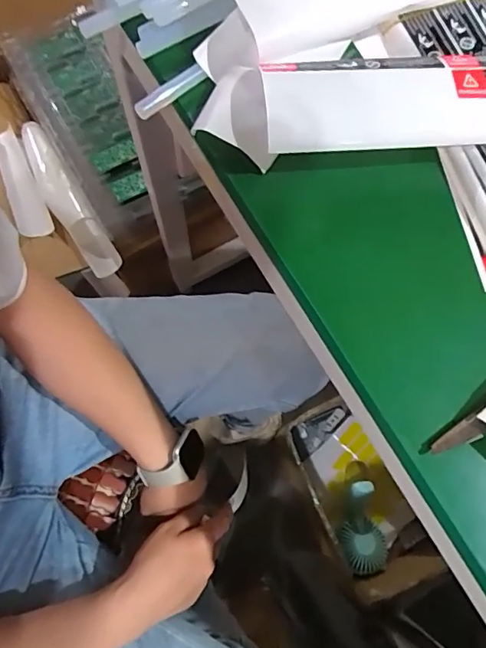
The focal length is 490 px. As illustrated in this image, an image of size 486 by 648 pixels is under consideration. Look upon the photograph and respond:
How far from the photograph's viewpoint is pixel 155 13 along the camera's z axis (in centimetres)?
35.2

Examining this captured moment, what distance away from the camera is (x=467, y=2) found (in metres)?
0.352

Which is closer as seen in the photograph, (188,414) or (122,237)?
(188,414)

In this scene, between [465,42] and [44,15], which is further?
[44,15]

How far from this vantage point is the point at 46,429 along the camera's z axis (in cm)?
47.1

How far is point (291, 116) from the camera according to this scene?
0.977ft

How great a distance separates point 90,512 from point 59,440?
3.96 inches

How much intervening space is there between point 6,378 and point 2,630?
20.7 centimetres

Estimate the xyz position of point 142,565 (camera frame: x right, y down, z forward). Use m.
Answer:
(-0.088, 0.210, 0.424)

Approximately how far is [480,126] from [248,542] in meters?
0.947

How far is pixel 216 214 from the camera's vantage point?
0.979 meters

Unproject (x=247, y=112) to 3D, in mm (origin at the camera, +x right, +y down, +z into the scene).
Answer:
(3, -138, 318)

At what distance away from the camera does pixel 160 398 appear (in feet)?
1.650

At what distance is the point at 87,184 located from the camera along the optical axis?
2.808 ft

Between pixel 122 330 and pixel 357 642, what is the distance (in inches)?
31.65

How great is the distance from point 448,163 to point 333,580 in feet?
2.877

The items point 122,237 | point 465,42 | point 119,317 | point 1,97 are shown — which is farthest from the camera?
point 1,97

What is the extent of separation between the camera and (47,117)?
2.831 ft

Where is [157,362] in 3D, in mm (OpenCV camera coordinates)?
(-87, 40, 498)

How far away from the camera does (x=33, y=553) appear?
447mm

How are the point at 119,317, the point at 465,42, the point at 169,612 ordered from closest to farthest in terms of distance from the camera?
the point at 465,42 → the point at 169,612 → the point at 119,317

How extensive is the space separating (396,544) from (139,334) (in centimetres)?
75.3

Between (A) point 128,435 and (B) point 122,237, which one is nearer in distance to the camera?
(A) point 128,435
